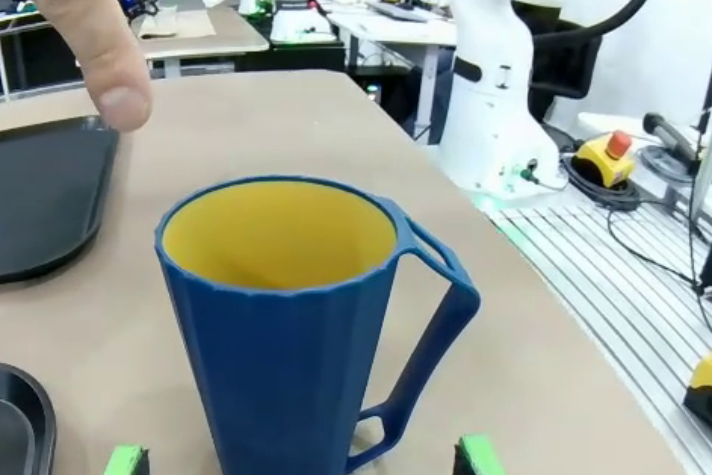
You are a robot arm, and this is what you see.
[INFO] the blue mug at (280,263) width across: 97 millimetres
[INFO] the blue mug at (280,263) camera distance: 219 millimetres
